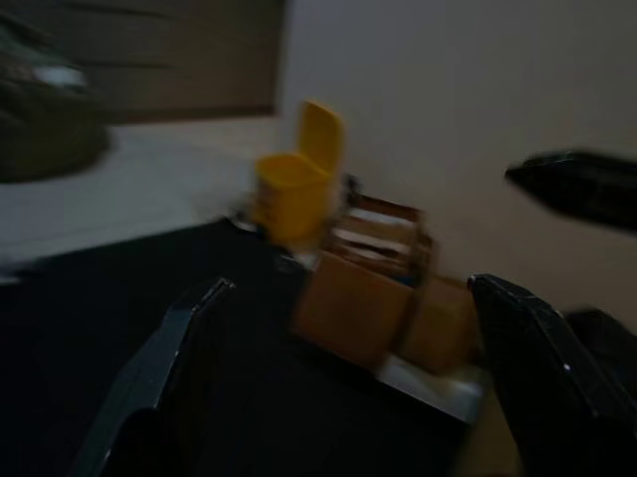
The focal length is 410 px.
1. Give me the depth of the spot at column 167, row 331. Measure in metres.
0.081 metres
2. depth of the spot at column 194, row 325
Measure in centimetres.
8.2 centimetres
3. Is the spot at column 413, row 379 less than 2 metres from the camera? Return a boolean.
true
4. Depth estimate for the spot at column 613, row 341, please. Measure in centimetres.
72.0 centimetres
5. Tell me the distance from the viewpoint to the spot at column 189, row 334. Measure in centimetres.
8.0 centimetres
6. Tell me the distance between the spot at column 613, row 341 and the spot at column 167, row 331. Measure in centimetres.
86.3 centimetres
